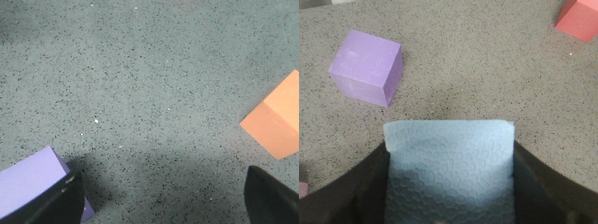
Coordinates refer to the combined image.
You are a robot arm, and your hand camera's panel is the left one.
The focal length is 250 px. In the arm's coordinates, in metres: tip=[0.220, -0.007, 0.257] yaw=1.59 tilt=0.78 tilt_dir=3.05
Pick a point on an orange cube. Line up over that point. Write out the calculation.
Orange cube: at (287, 115)
Spot straight below the gripper: (154, 212)
Error right in the picture ≈ 0.126 m
Error up in the picture ≈ 0.083 m
Picture right, in the arm's axes = (cos(yaw), sin(yaw)) = (cos(1.59), sin(1.59)) = (-0.019, 1.000)
Picture up, in the arm's axes = (-sin(yaw), cos(yaw)) = (-1.000, -0.019)
Move = error right × picture right + error up × picture up = 0.126 × (-0.019, 1.000) + 0.083 × (-1.000, -0.019) = (-0.085, 0.124) m
Target = tip + move = (0.220, -0.007) + (-0.085, 0.124) = (0.135, 0.117) m
Distance to move = √((-0.085)² + 0.124²) = 0.150 m
Already lined up (within 0.02 m)? 0.150 ≥ 0.02, so no
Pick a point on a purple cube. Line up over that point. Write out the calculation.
Purple cube: at (26, 188)
Spot straight below the gripper: (154, 212)
Error right in the picture ≈ -0.099 m
Error up in the picture ≈ 0.013 m
Picture right, in the arm's axes = (cos(yaw), sin(yaw)) = (cos(1.59), sin(1.59)) = (-0.019, 1.000)
Picture up, in the arm's axes = (-sin(yaw), cos(yaw)) = (-1.000, -0.019)
Move = error right × picture right + error up × picture up = -0.099 × (-0.019, 1.000) + 0.013 × (-1.000, -0.019) = (-0.011, -0.099) m
Target = tip + move = (0.220, -0.007) + (-0.011, -0.099) = (0.209, -0.106) m
Distance to move = √((-0.011)² + (-0.099)²) = 0.100 m
Already lined up (within 0.02 m)? 0.100 ≥ 0.02, so no
